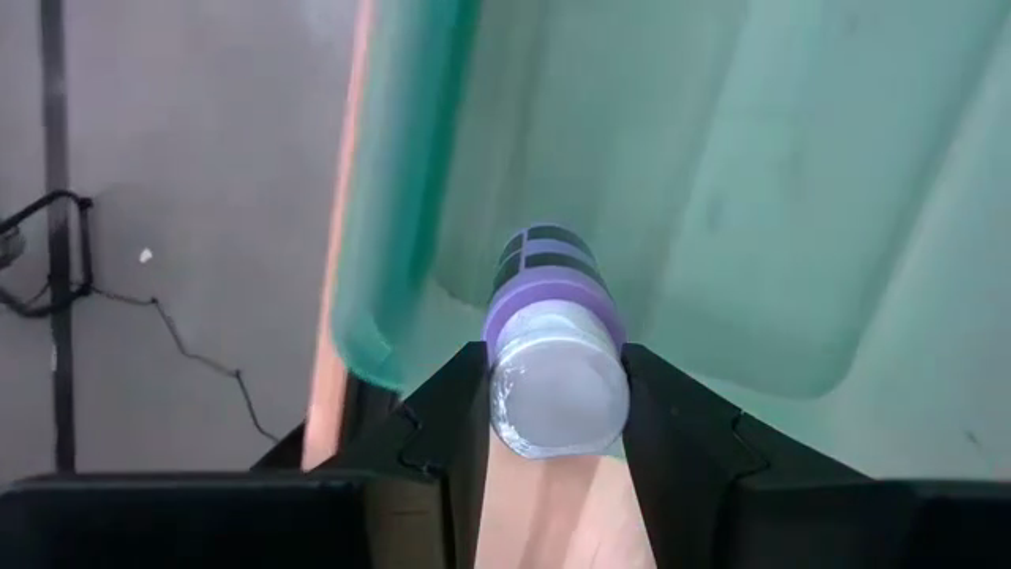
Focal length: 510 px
**Question:** Does the white cap seen at (559, 381) have a width larger than 1 centimetre?
**Answer:** yes

**Question:** Measured from the camera's view, what's the offset of the purple bottle seen at (553, 334) from the white cap seen at (559, 381) in left/right, up/down and forward/back?
**Answer:** 0.1 centimetres to the left; 0.8 centimetres up; 0.0 centimetres back

